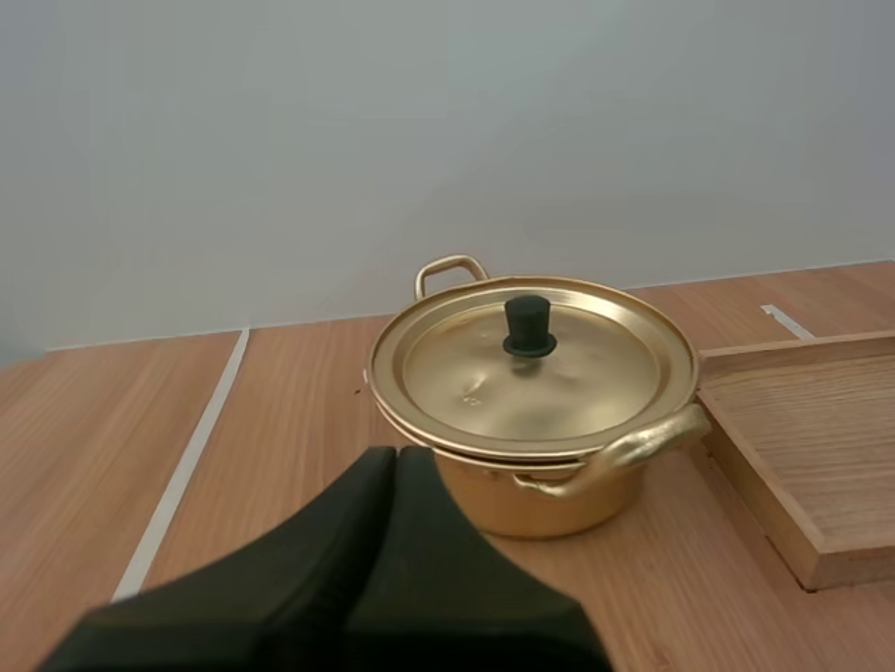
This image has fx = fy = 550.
Can you confirm whether the black knob located at column 529, row 339 is wider than 4 cm? (yes/no)
No
With the wooden tray located at column 800, row 440 as the goal, is the required motion of the gold pot located at column 541, row 385 to the left or to the right in the image?
Right
Which direction, right or left, would a robot push the black knob located at column 529, row 339 to get it to the wooden tray located at column 800, row 440?
Right
Toward the wooden tray located at column 800, row 440 in the image: is the black knob located at column 529, row 339 moved up or down?
Down
